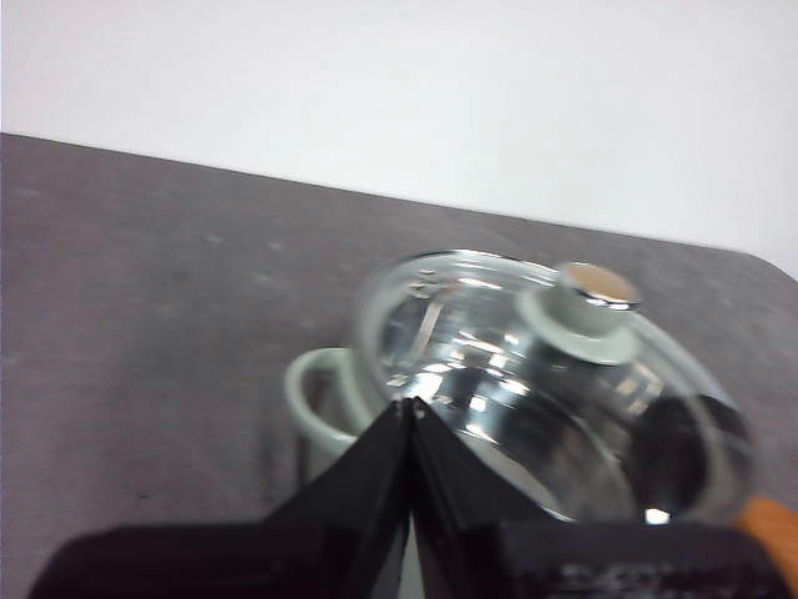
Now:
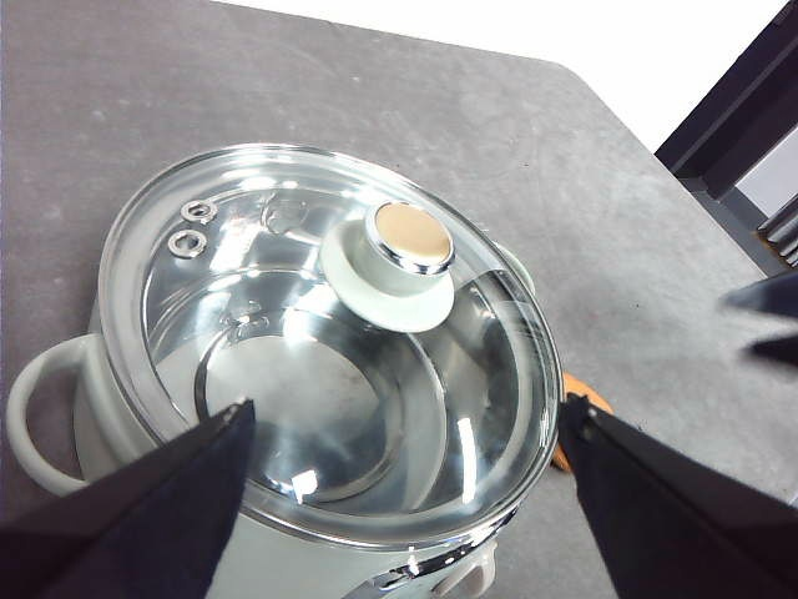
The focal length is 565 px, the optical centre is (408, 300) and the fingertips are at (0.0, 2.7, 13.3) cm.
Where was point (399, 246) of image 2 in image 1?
[589, 290]
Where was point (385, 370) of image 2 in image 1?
[561, 463]
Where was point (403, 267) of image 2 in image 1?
[593, 301]
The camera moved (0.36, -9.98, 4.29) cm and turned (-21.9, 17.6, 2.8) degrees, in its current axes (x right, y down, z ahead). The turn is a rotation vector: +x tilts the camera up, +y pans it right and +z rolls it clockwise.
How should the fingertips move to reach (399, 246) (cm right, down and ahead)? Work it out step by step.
In image 1: (589, 290)
Lens distortion: small
With the camera's turn undone = (589, 290) rotated by (21.9, -17.6, -2.8) degrees = (409, 61)
Shift in y = 61 − 246 = -185 px
Pixels from centre = 61 − 300 = -239 px
Depth = (focal length × move down − pixels from centre × move ahead) ÷ shift = (565 × (-9.98) − (-239) × 4.29) ÷ (-185) = (-5638.7 − (-1025.31)) ÷ (-185) = -4613.39 ÷ (-185) = 24.9 cm
Right of the camera = (x − centre x) × depth ÷ focal length = (399 − 408) × 24.9 ÷ 565 = -0.4 cm
Down from the camera = (y − centre y) × depth ÷ focal length = (246 − 300) × 24.9 ÷ 565 = -2.4 cm
Offset = (right, down, depth) − fingertips = (-0.4, -2.4, 24.9) − (0.0, 2.7, 13.3) = (-0.4, -5.1, 11.6) cm
Between the fingers? no
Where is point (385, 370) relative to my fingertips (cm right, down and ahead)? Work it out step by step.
In image 1: (561, 463)
Lens distortion: small
With the camera's turn undone = (561, 463) rotated by (21.9, -17.6, -2.8) degrees = (382, 236)
Shift in y = 236 − 370 = -134 px
Pixels from centre = 236 − 300 = -64 px
Depth = (focal length × move down − pixels from centre × move ahead) ÷ shift = (565 × (-9.98) − (-64) × 4.29) ÷ (-134) = (-5638.7 − (-274.56)) ÷ (-134) = -5364.14 ÷ (-134) = 40.0 cm
Right of the camera = (x − centre x) × depth ÷ focal length = (385 − 408) × 40.0 ÷ 565 = -1.6 cm
Down from the camera = (y − centre y) × depth ÷ focal length = (370 − 300) × 40.0 ÷ 565 = 5.0 cm
Offset = (right, down, depth) − fingertips = (-1.6, 5.0, 40.0) − (0.0, 2.7, 13.3) = (-1.6, 2.3, 26.7) cm
Between the fingers? no
